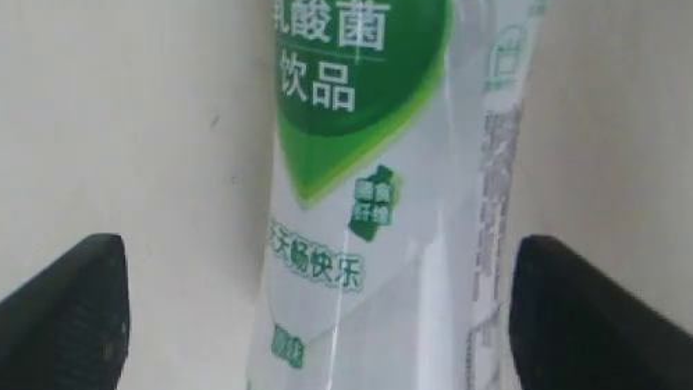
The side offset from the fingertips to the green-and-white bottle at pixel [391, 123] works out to 1.5 centimetres to the right.
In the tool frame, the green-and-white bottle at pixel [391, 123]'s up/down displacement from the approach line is 1.9 centimetres up.
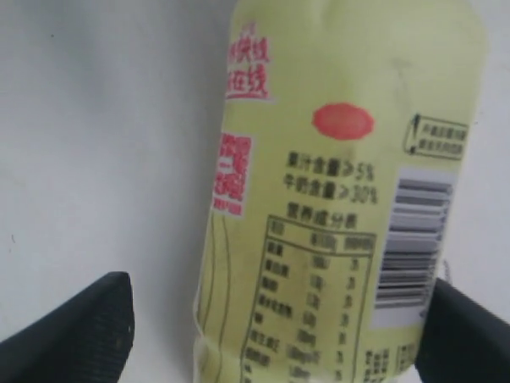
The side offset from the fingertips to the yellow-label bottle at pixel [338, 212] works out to 1.4 centimetres to the right.
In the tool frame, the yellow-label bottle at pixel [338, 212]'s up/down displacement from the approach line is 3.8 centimetres up.
